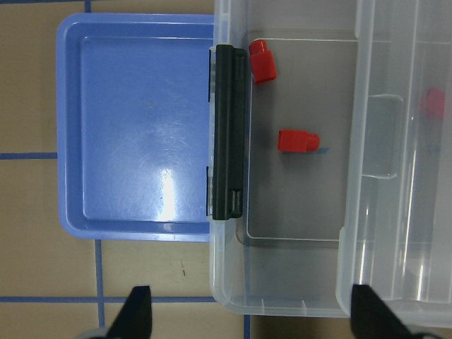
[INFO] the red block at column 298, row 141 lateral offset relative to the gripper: 8.8 centimetres to the right
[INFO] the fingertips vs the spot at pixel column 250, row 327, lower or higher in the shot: higher
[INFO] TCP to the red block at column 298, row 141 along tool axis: 31.5 centimetres
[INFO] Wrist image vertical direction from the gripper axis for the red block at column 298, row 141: up
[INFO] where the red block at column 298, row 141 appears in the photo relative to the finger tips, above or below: above
